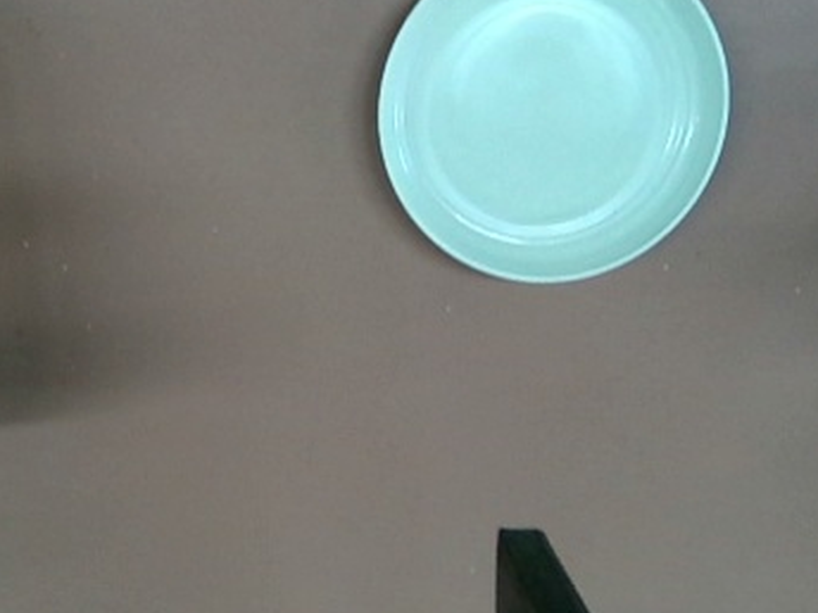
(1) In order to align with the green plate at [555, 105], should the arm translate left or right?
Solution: Pretty sure it's right.
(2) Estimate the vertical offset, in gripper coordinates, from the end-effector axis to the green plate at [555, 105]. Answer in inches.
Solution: It's 3.4 inches up in the gripper's frame.
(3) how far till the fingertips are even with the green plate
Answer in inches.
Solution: I'd say 15.1 inches.
